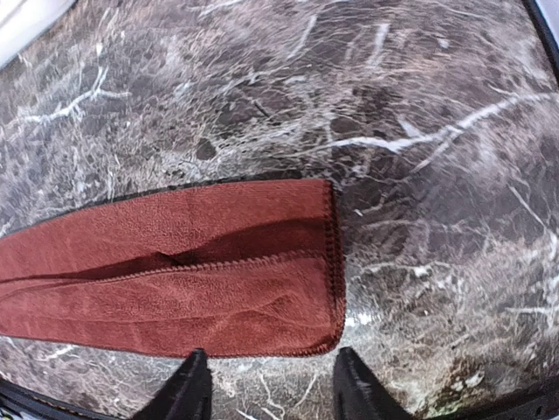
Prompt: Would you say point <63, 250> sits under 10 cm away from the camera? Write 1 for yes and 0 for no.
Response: 0

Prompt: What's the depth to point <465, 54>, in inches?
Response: 6.5 in.

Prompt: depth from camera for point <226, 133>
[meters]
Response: 0.206 m.

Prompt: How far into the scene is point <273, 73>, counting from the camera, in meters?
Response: 0.197 m.

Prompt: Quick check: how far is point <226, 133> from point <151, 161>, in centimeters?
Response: 6.6 cm.

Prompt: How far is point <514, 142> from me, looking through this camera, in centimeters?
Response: 16.1 cm.

